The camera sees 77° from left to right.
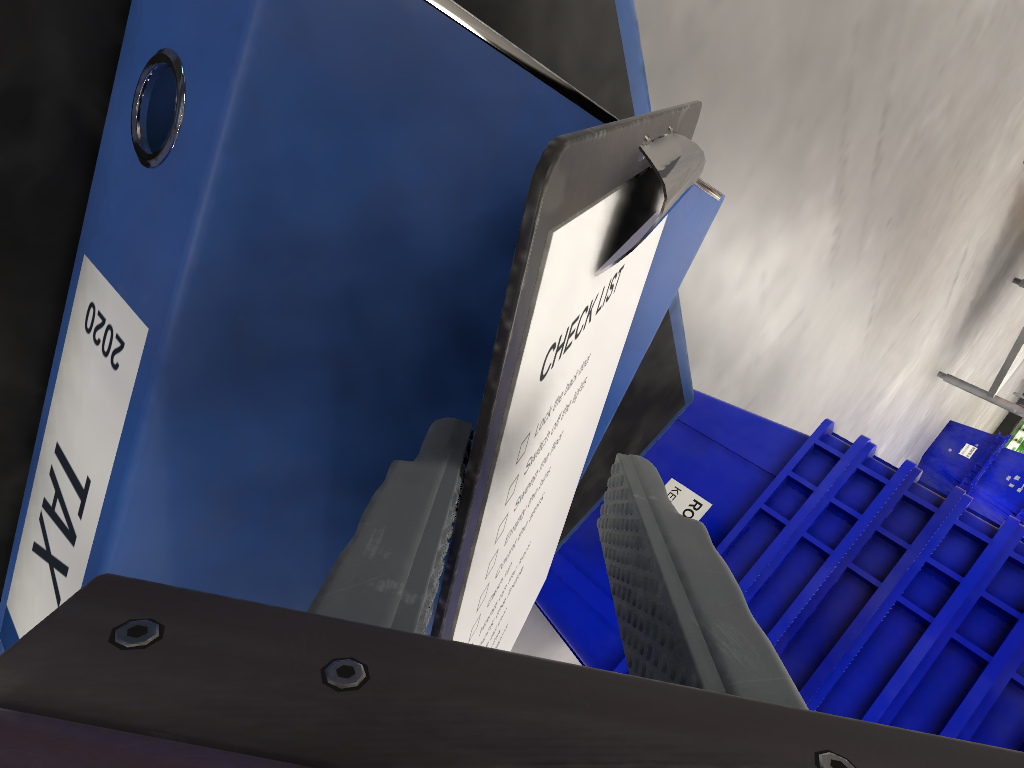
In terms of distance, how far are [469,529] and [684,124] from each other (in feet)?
0.641

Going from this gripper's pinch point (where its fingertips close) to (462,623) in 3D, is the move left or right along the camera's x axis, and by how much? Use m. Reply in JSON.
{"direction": "left", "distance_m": 0.022}

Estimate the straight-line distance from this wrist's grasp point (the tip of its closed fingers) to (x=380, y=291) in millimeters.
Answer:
90

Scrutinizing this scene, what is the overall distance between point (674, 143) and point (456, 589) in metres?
0.160

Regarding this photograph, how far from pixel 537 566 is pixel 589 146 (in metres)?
0.268

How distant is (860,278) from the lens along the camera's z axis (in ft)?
4.596

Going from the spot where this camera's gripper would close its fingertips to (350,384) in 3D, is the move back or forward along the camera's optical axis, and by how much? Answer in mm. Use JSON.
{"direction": "forward", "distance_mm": 55}

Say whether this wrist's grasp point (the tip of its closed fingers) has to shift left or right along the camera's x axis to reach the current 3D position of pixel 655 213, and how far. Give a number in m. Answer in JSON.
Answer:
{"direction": "right", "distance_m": 0.052}

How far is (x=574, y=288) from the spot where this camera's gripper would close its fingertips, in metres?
0.054

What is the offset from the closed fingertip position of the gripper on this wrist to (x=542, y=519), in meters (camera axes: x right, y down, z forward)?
(0.007, 0.036, 0.111)

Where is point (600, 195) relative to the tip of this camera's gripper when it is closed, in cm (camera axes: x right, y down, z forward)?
(1.5, -7.4, -2.1)

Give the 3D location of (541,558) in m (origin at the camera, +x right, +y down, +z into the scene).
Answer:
(0.017, 0.098, 0.362)

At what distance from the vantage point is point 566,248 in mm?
143

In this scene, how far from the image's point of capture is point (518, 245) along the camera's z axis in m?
0.122

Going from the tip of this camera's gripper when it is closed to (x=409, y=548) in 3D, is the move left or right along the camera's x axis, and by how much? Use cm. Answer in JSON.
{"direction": "left", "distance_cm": 2.4}

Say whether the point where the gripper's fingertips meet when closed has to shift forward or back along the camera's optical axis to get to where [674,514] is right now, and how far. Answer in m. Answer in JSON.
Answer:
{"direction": "back", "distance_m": 0.039}

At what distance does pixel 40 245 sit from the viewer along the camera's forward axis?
21.7 centimetres

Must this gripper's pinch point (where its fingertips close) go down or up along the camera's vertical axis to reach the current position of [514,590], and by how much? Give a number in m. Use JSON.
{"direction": "down", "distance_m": 0.068}

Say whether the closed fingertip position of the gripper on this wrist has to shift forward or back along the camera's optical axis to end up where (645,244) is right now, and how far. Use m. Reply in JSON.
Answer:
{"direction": "forward", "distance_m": 0.096}

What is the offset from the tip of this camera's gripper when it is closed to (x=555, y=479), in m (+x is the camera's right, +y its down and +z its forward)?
(0.012, 0.016, 0.101)
